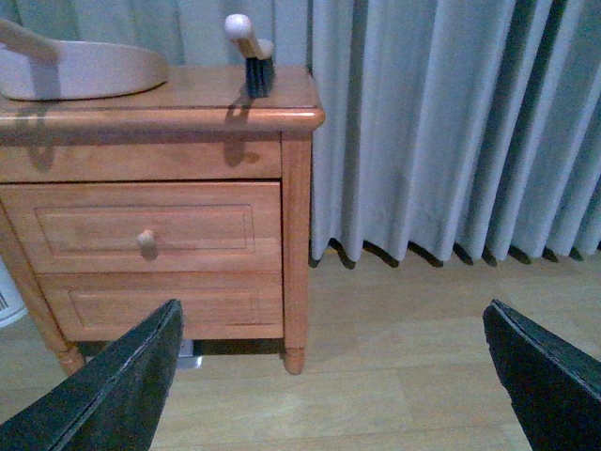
**offset fingertips→the off-white plastic handle at <238, 25>, gripper frame, all three axes
Measure in cm. Return JSON. Use signs: + is left and down and forward.**
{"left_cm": 7.9, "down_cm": -5.9, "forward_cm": 40.4}

